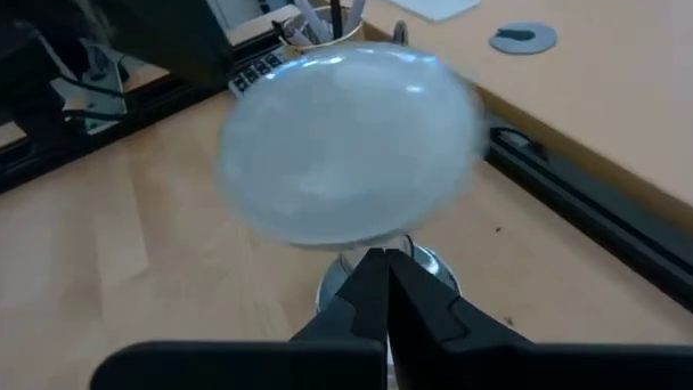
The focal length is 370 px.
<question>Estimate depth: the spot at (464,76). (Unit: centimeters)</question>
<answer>roughly 41.8 cm</answer>
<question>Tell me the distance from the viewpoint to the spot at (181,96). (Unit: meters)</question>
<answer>roughly 0.478 m</answer>
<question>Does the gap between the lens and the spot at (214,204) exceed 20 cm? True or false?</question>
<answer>true</answer>
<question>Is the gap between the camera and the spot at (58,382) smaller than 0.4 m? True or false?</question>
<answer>true</answer>
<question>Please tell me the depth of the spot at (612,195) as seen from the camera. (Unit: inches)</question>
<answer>roughly 10.6 in</answer>
